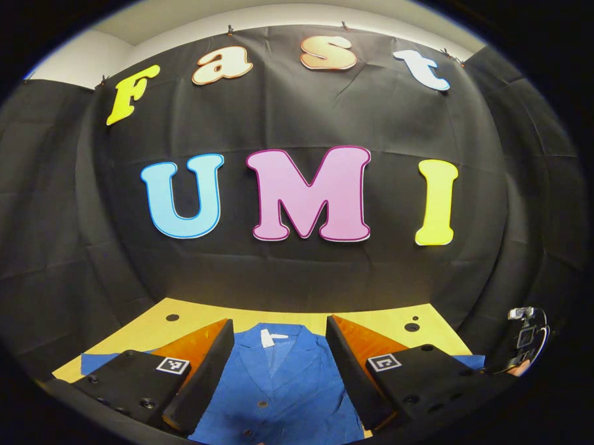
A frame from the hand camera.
Q: How much distance separates the camera from the blue jacket near (276, 389)?
A: 33.4 cm
Q: How far is pixel (119, 187) from me, looking through this camera?
A: 62.8 cm
Q: How far off is the blue jacket near (276, 389) from pixel (250, 226)?
A: 53.4 cm
Q: How far would I have to move to get from pixel (349, 277) to pixel (271, 234) in a straight line?
A: 30.3 cm
